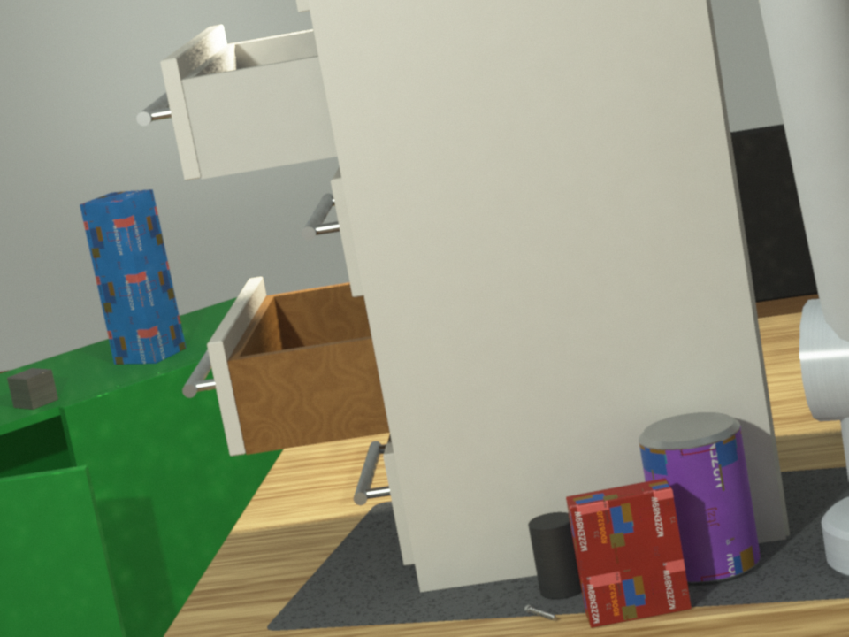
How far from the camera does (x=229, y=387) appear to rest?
1.682 metres

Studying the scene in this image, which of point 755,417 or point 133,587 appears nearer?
point 755,417

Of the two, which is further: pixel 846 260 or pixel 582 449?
pixel 582 449

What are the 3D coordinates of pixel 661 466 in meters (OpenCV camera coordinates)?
(0.169, 0.106, 1.582)

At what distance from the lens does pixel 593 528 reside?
5.051ft

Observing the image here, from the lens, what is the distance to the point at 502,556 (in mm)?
1677

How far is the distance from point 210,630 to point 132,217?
46.71 inches

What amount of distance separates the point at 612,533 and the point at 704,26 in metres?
0.363

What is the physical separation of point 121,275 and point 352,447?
0.800 meters

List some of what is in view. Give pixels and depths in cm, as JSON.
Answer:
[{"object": "can", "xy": [706, 492], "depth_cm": 157.5}, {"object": "cylinder", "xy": [554, 556], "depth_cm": 161.3}]

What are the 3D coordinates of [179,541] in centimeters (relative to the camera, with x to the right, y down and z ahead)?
(-30.9, 28.1, 280.4)

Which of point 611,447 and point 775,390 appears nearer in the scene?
point 611,447

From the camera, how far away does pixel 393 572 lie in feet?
5.714

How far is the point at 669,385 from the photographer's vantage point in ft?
5.368

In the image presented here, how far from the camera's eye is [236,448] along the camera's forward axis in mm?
1693

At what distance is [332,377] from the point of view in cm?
167.7

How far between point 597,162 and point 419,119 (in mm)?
132

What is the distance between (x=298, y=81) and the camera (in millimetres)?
1624
